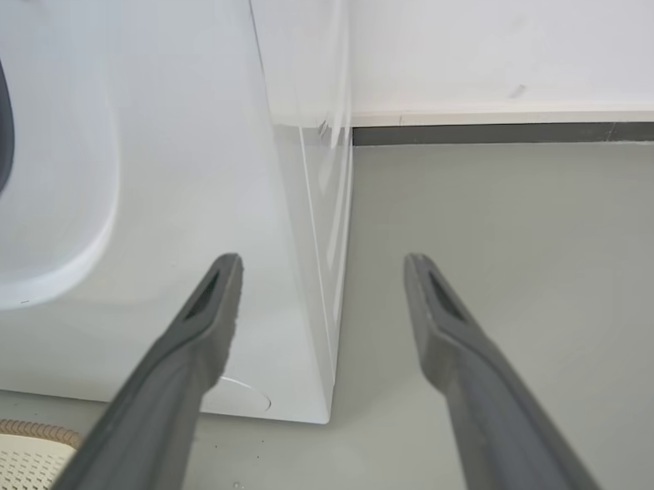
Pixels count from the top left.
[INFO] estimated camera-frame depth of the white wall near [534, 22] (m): 0.659
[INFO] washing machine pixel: [134, 156]
